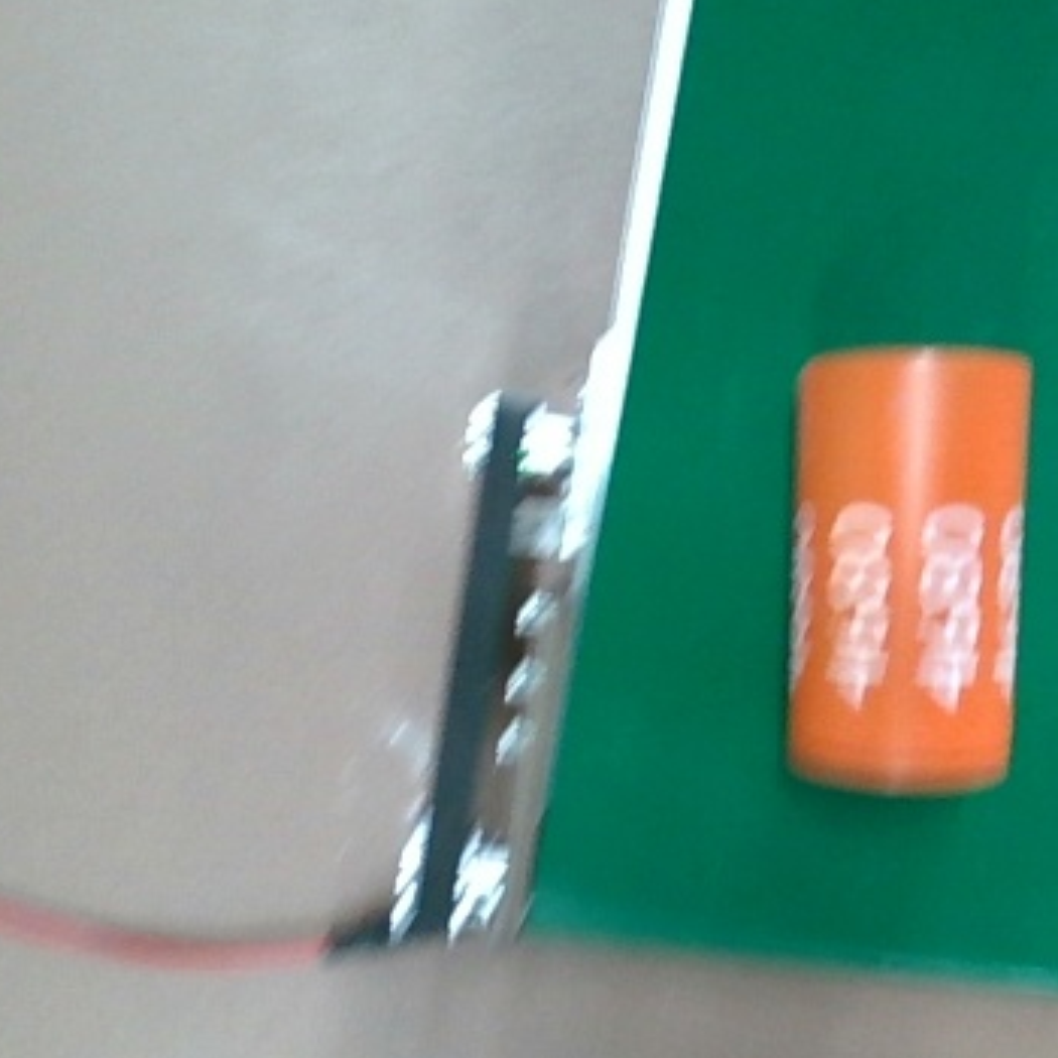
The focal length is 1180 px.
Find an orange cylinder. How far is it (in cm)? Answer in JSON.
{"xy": [911, 485], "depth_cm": 22.8}
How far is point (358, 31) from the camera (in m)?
0.29
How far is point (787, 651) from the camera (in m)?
0.26
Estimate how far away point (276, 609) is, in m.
0.31
